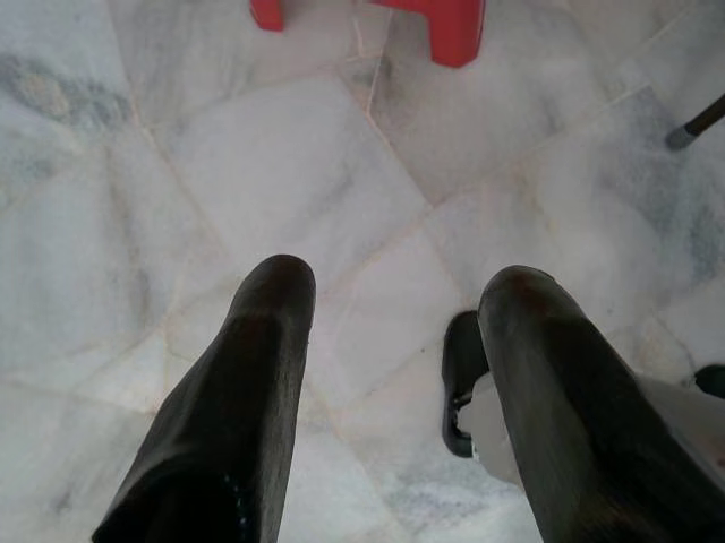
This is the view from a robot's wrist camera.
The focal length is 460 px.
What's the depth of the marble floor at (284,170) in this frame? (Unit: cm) 67.6 centimetres
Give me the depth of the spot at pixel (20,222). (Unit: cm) 73.7 centimetres
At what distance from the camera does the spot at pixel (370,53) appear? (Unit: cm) 66.7 centimetres
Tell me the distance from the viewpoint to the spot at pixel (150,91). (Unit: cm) 70.9 centimetres
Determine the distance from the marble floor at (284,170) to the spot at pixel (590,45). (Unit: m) 0.468 metres
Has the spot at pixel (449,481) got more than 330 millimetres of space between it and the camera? yes
